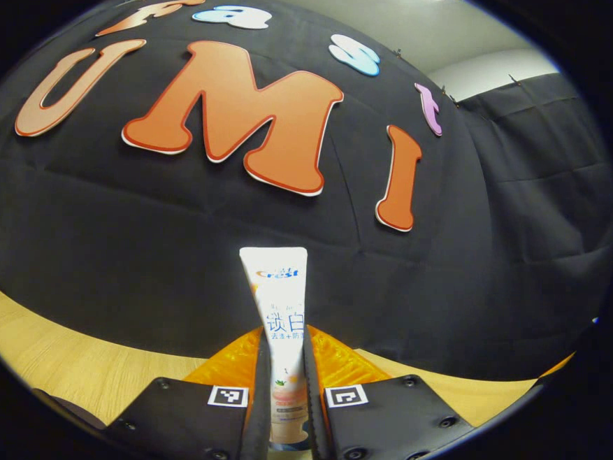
(1) Tell me how far into the scene the white toothpaste tube located at [279, 298] sits, measured from the camera. [inches]
Solution: approx. 5.3 inches
(2) I need to know which of the spot at [386, 243] and the spot at [198, 89] is farther from the camera.
Solution: the spot at [386, 243]
(3) how far between the spot at [337, 87] and the white toothpaste tube located at [279, 298]
[inches]
Solution: approx. 23.1 inches
(4) How far apart, point to point, are the spot at [198, 89] and the spot at [205, 296] in inches?
Solution: approx. 17.0 inches
(5) is the spot at [177, 210] behind the spot at [342, 115] depth-wise
Yes or no?
Solution: no
(6) Which is nearest the camera out of the spot at [205, 296] and the spot at [337, 87]?
Solution: the spot at [205, 296]
